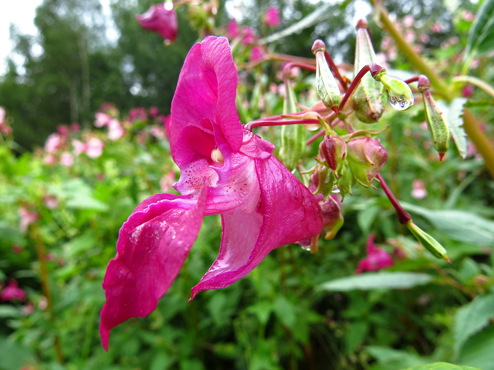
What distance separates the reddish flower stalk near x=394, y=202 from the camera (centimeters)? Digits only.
5.5

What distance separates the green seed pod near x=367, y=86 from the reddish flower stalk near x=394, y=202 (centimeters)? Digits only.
1.7

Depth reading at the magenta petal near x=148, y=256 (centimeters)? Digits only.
4.5

